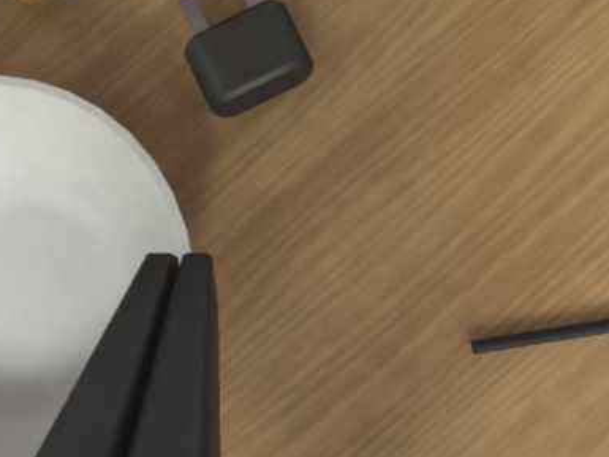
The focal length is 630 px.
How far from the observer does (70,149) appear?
225 millimetres

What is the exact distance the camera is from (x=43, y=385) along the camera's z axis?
0.765 feet

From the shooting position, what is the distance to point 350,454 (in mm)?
228

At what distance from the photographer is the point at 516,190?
0.227 m

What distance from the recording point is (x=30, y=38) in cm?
24.4

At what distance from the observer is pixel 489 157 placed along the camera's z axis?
0.228 meters

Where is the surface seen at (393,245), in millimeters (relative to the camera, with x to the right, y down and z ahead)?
(32, 6, 229)

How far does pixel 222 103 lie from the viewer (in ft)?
0.703

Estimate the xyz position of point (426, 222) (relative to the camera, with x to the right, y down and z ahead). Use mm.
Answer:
(44, -2, 229)

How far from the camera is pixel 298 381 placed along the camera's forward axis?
0.755 ft
